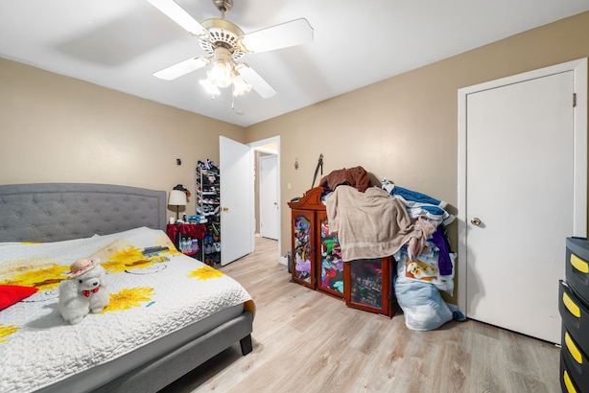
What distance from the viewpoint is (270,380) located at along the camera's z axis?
50.2 inches

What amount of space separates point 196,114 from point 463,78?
3.34m

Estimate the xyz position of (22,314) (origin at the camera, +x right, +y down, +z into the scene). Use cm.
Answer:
(-143, 62, 107)

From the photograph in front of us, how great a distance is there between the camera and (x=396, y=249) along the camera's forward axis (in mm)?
1773

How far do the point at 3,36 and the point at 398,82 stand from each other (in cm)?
348

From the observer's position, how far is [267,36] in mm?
1195

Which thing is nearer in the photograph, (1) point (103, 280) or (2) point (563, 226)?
(1) point (103, 280)

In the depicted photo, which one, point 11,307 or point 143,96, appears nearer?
point 11,307

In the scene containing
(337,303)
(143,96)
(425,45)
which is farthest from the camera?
(143,96)

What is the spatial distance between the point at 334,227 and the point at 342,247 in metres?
0.22

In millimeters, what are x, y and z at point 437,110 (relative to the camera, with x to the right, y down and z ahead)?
(1381, -825, 1944)

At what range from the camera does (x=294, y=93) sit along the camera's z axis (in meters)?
2.54

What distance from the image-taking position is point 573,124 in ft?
4.74

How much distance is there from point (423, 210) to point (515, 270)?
854 millimetres

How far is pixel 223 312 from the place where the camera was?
4.49 feet

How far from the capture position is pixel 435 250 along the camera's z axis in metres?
1.70

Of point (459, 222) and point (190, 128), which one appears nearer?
point (459, 222)

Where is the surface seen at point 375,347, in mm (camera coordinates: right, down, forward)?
(618, 1150, 1535)

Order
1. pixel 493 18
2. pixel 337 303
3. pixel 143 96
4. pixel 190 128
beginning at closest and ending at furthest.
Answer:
pixel 493 18 → pixel 337 303 → pixel 143 96 → pixel 190 128

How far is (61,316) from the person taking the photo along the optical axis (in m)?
1.04

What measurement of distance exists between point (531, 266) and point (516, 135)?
1.05 metres

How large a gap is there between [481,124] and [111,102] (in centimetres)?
388

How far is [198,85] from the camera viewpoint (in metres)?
2.36
